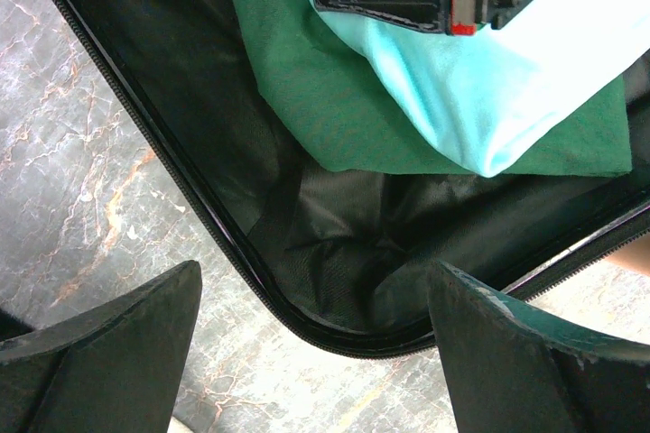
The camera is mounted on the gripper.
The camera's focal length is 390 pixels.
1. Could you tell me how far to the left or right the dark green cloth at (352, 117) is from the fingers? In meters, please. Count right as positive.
0.023
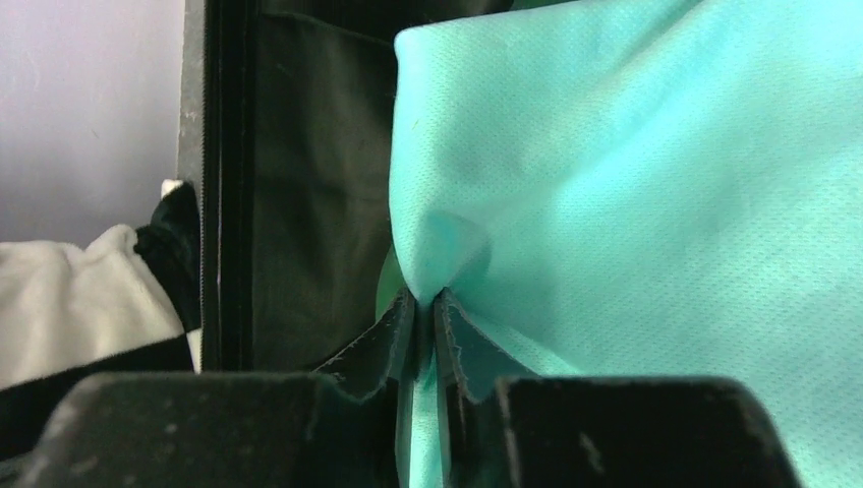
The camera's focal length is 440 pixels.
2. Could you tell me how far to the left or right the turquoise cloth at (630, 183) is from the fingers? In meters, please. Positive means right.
0.069
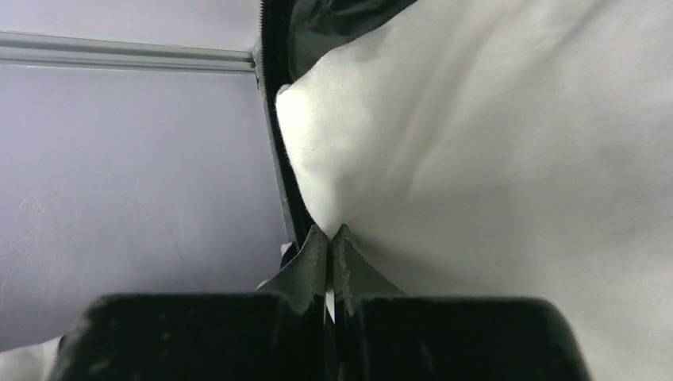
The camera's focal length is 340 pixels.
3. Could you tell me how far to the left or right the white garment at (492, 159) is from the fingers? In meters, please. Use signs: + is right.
0.078
